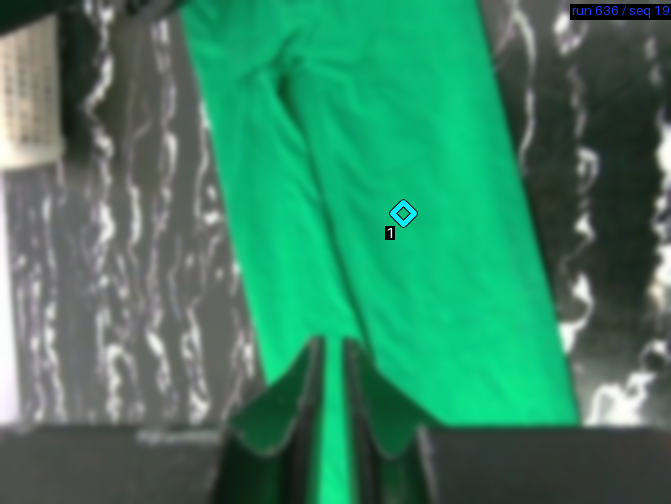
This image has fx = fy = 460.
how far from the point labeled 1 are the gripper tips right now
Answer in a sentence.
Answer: The gap between the jaw tips and the point labeled 1 is about 6.4 inches.
